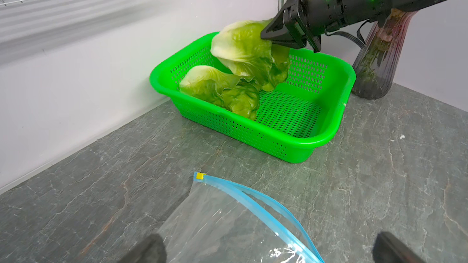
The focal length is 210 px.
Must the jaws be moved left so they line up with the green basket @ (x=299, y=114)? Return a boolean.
false
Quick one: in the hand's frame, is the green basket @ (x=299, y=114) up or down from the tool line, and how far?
Down by 4.5 in.
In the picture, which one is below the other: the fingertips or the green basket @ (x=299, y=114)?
The fingertips.
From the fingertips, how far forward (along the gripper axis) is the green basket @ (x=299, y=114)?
Approximately 15.2 in.
